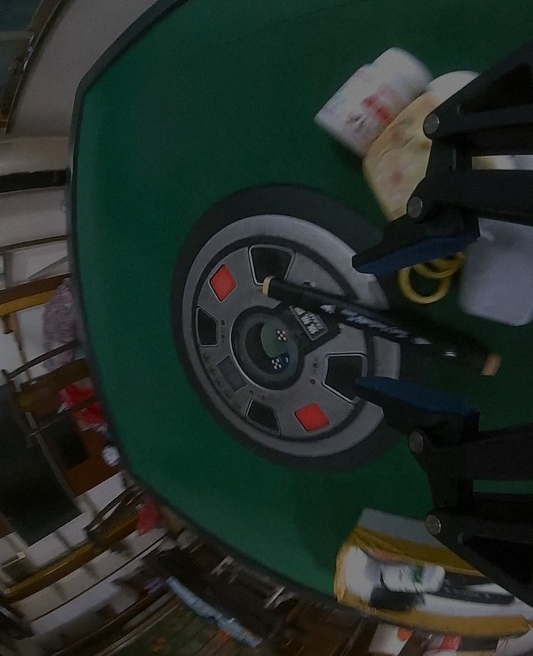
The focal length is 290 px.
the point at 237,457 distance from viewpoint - 289mm.
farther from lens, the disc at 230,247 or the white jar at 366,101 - The disc.
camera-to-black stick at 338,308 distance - 172mm.
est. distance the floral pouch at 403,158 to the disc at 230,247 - 143mm.
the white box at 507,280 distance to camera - 92mm.
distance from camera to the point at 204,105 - 193mm.
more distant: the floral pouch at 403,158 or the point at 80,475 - The point at 80,475.
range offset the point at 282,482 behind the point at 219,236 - 41mm.
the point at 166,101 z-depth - 216mm.
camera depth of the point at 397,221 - 83mm.
